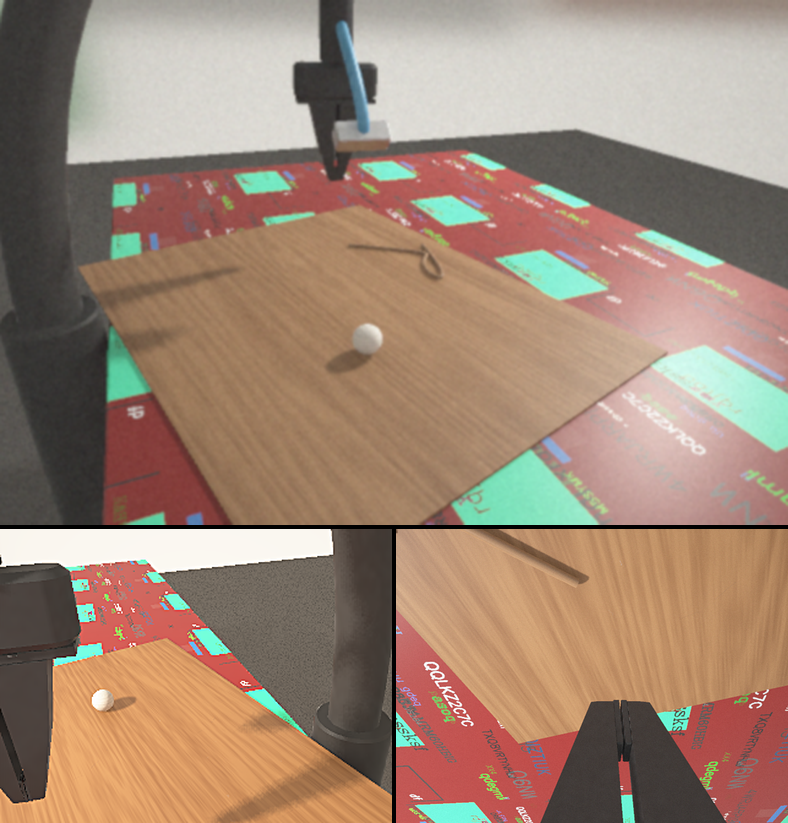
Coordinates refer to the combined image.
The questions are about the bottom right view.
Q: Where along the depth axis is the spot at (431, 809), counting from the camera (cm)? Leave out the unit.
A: 40.0
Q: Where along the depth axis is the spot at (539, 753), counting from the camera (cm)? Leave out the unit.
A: 30.4
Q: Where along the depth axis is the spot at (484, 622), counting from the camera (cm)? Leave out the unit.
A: 19.0
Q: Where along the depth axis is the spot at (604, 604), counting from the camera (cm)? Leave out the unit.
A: 18.2
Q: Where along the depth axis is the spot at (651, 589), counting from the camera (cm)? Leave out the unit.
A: 17.5
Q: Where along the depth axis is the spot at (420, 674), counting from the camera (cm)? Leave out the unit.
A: 22.5
